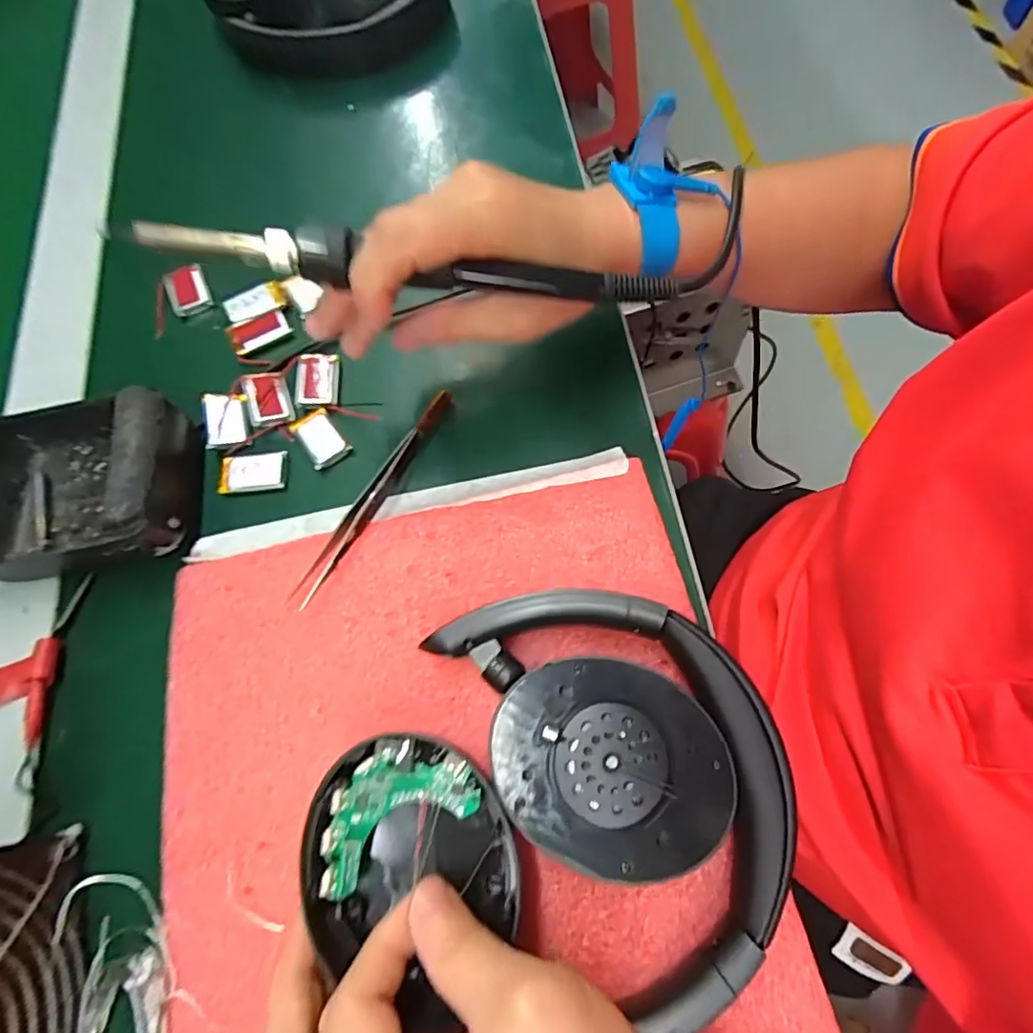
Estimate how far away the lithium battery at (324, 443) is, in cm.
29.4
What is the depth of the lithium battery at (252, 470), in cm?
28.9
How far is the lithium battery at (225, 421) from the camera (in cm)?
29.6
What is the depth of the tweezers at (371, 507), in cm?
27.5
